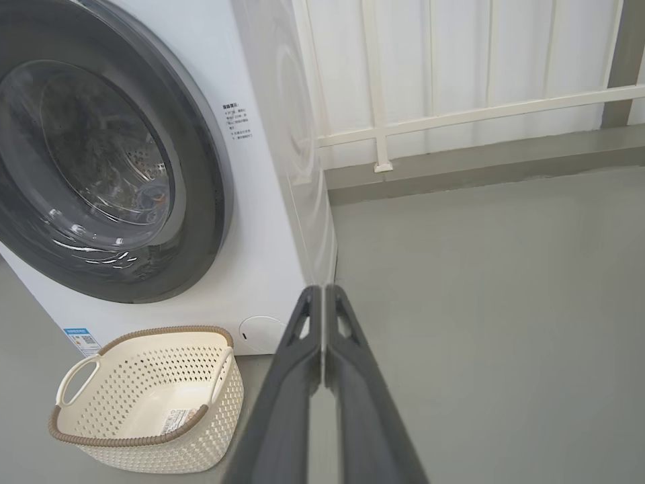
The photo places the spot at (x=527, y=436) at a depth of 46 cm.
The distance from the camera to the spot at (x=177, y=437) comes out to 41 cm.
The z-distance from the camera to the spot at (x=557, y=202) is 100 cm.
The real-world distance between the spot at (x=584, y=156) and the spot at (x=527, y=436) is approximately 104 cm.
